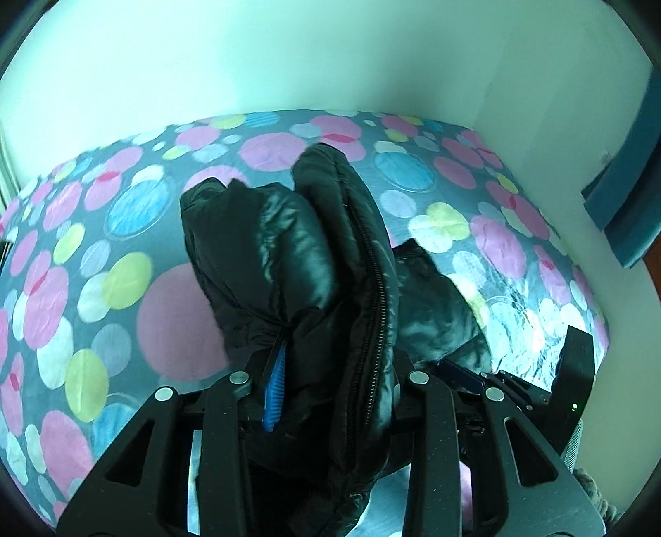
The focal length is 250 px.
**Question:** What depth would a depth sensor at the camera report for pixel (444, 97)?
**Answer:** 71.5 cm

**Question:** What depth would a depth sensor at the camera report for the pale wall @ (289, 58)?
**Answer:** 51.3 cm

**Question:** What depth would a depth sensor at the camera report for pixel (379, 158)?
**Answer:** 56.2 cm

**Question:** What depth would a depth sensor at the camera report for pixel (444, 156)?
**Answer:** 63.9 cm

**Question:** What depth would a depth sensor at the camera report for pixel (333, 286)?
**Answer:** 10.6 cm

**Question:** What depth would a depth sensor at the camera report for pixel (191, 162)?
**Answer:** 45.9 cm

**Question:** Pixel (431, 137): how much farther than pixel (153, 210)?
**Answer:** 30.9 cm

**Question:** What distance is there between the pale wall @ (289, 58) and pixel (444, 97)?
**Answer:** 56.8 cm

